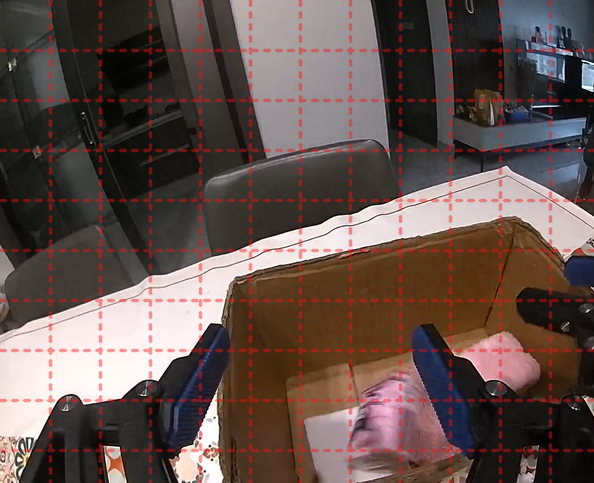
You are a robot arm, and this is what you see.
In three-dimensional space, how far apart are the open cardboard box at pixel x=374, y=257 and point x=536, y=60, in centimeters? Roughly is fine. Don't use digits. Three hundred twenty-seven centimetres.
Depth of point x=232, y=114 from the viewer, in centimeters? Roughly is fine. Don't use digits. One hundred seventeen centimetres.
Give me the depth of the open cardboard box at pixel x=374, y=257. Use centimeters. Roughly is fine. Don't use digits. Twenty-one centimetres.
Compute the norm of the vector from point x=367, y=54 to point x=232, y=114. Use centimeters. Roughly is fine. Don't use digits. Sixty-three centimetres.
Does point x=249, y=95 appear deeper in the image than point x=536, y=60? Nope.
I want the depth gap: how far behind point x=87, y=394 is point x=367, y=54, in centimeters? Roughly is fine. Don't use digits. Seventy-eight centimetres.
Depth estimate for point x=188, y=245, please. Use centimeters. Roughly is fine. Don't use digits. One hundred ninety-four centimetres.
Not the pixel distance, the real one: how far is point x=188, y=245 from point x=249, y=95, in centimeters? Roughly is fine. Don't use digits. One hundred sixteen centimetres.
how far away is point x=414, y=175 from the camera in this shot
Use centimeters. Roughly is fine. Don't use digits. Two hundred fourteen centimetres.
